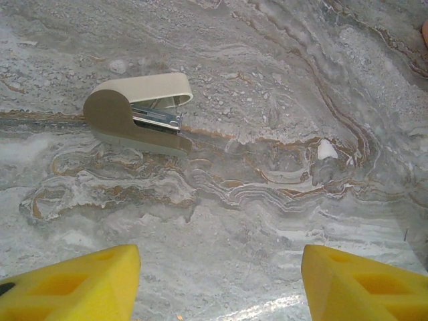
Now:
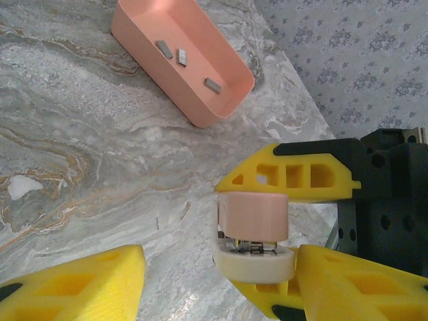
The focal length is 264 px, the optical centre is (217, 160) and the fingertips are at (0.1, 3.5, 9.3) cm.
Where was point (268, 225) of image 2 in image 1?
out of view
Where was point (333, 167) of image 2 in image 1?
out of view
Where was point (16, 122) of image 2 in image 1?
[335, 94]
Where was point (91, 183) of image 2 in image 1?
[368, 170]
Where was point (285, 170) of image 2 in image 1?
out of view
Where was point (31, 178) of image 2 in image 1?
[332, 146]
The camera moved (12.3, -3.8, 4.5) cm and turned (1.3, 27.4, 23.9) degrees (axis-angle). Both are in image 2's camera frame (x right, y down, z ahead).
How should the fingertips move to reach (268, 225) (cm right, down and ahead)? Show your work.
Same point in image 1: out of view, so can't triangulate
Depth by eye ~ 8.7 cm
Right of the camera = (x - centre x) * depth / focal length = (268 - 217) * 8.7 / 264 = 1.7 cm
Down from the camera = (y - centre y) * depth / focal length = (225 - 160) * 8.7 / 264 = 2.1 cm
Offset = (right, down, depth) - fingertips = (1.7, 2.1, 8.7) - (0.1, 3.5, 9.3) = (1.6, -1.4, -0.6) cm
Would the fingertips close on that exact spot? maybe
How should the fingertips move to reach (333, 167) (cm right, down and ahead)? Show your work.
Same point in image 1: out of view, so can't triangulate
Depth by eye ~ 11.3 cm
Right of the camera = (x - centre x) * depth / focal length = (333 - 217) * 11.3 / 264 = 5.0 cm
Down from the camera = (y - centre y) * depth / focal length = (167 - 160) * 11.3 / 264 = 0.3 cm
Offset = (right, down, depth) - fingertips = (5.0, 0.3, 11.3) - (0.1, 3.5, 9.3) = (4.9, -3.2, 2.0) cm
Would the fingertips close on that exact spot? no
